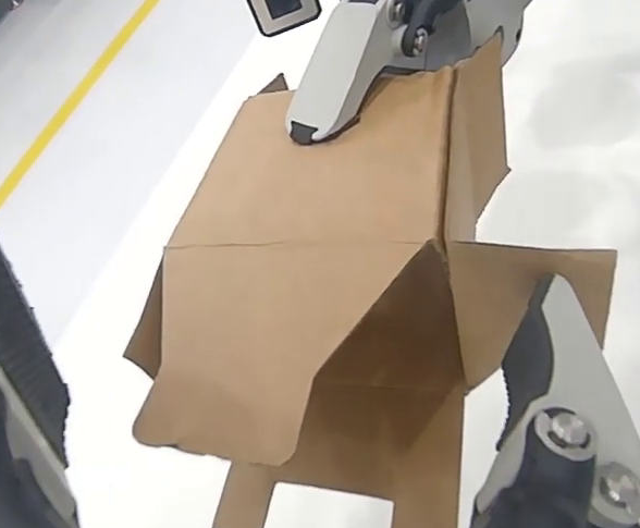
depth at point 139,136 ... 169.8 centimeters
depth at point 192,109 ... 168.3 centimeters
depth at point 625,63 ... 43.9 centimeters
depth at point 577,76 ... 44.9 centimeters
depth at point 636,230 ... 37.5 centimeters
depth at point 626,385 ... 33.3 centimeters
